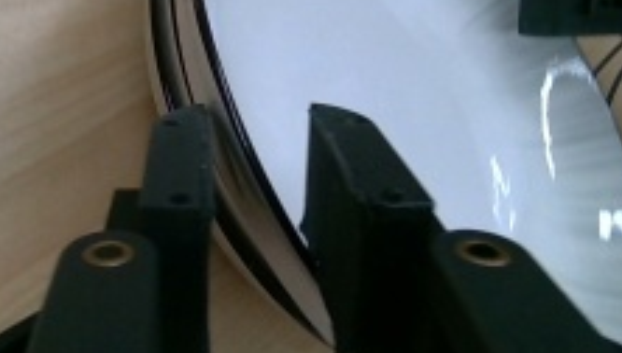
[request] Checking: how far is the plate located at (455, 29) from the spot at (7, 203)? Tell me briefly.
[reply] approx 177mm
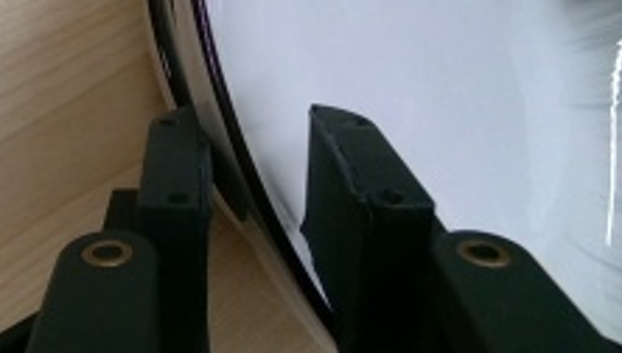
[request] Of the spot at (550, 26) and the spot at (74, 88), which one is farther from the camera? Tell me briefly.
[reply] The spot at (550, 26) is the farther one.
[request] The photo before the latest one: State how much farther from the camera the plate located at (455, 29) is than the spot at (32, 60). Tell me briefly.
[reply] Roughly 99mm.
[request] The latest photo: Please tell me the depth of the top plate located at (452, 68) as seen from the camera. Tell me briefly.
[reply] 185mm or so.
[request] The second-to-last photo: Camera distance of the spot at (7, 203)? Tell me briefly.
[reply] It's 132mm away.
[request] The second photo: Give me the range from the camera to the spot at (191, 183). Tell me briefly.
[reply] Roughly 79mm from the viewpoint.
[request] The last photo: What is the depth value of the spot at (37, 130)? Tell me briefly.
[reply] Depth: 133mm.
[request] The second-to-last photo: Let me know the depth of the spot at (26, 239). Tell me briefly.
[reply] About 133mm.
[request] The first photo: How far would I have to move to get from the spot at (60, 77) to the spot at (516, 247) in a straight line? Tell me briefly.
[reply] I'd say 117mm.
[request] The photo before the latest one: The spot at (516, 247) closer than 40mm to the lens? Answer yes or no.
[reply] no
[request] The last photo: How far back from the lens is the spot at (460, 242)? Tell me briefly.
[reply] About 77mm from the camera.
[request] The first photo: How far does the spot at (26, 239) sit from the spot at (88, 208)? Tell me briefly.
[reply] They're about 17mm apart.
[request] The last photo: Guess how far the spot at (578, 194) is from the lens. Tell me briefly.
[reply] 201mm or so.
